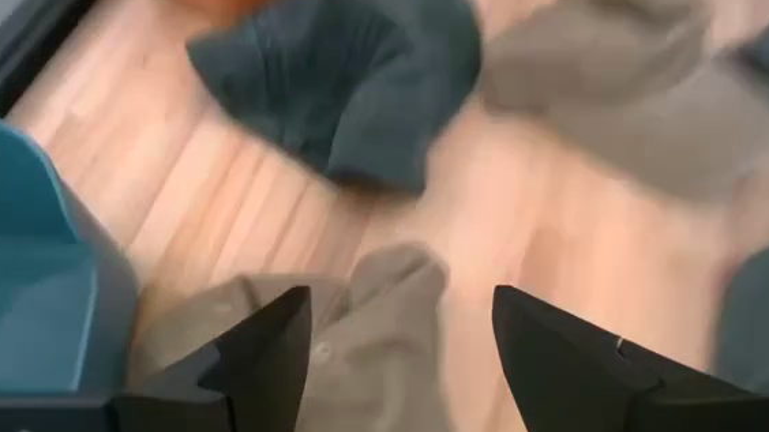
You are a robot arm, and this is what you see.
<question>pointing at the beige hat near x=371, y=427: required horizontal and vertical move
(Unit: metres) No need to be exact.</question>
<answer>left by 0.01 m; down by 0.10 m</answer>
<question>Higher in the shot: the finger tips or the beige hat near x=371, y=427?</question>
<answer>the finger tips</answer>
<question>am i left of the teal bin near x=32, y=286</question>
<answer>no</answer>
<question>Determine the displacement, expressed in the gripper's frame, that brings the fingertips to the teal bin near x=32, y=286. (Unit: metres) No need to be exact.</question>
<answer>left by 0.22 m; down by 0.07 m; forward by 0.15 m</answer>
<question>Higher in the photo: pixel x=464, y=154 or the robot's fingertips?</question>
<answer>pixel x=464, y=154</answer>
